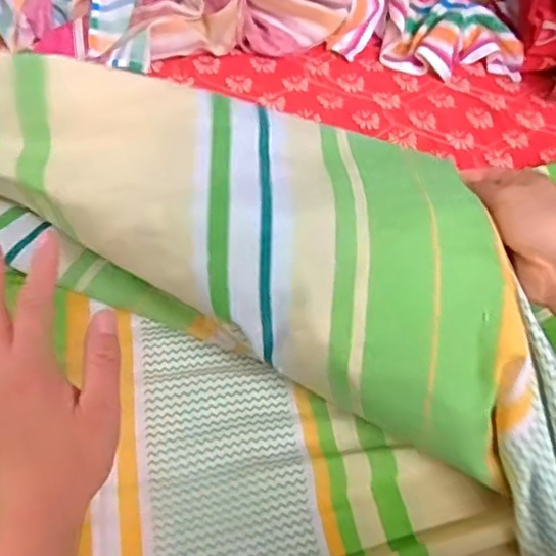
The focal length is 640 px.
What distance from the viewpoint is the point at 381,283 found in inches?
15.54

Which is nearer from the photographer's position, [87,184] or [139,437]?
[87,184]

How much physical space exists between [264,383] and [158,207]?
0.189m

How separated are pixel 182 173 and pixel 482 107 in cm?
47.7

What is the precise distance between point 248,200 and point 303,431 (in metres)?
0.197

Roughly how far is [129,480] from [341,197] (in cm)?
24.9

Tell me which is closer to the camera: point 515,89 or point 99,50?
point 99,50

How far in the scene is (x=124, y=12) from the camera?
0.686m

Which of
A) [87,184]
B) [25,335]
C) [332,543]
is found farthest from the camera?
[332,543]

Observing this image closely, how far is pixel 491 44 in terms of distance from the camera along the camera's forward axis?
0.775m

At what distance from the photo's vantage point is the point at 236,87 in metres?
0.712

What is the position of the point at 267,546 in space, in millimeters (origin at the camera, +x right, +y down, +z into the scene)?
(-8, 186, 443)

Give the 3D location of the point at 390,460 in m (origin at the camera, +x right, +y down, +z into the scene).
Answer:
(0.082, 0.134, 0.479)

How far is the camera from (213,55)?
0.729 metres

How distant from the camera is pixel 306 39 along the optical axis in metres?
0.736

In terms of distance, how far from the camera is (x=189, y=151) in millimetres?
395

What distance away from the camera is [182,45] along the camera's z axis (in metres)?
0.689

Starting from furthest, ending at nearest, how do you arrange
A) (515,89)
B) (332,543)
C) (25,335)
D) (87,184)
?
(515,89)
(332,543)
(87,184)
(25,335)

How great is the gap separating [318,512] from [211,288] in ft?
0.607

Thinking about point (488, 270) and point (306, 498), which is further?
point (306, 498)

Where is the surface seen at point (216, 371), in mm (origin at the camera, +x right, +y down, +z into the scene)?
(-51, 75, 510)

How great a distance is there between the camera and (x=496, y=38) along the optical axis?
2.594 feet

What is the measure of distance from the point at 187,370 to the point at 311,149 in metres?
0.201
